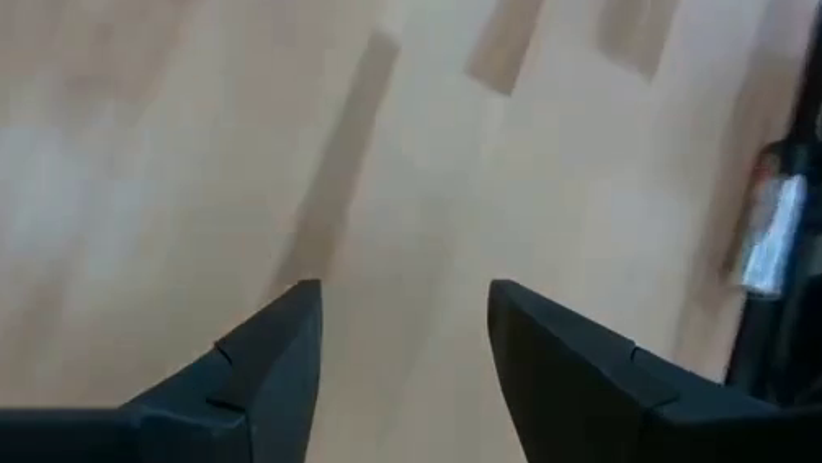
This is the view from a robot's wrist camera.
What's the fingertip-to-target distance if the target is the silver battery located at x=772, y=233? Answer in cm. -> ~12.8cm
